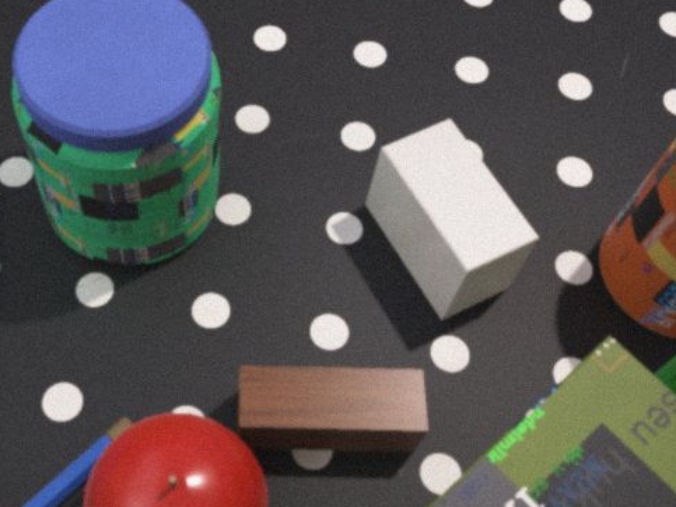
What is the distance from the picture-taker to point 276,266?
1.530ft

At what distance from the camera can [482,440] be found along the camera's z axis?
0.438m

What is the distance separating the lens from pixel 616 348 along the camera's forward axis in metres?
0.302

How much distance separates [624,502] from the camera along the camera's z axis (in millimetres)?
279

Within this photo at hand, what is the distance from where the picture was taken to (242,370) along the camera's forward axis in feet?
1.329

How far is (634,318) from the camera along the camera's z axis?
18.56 inches
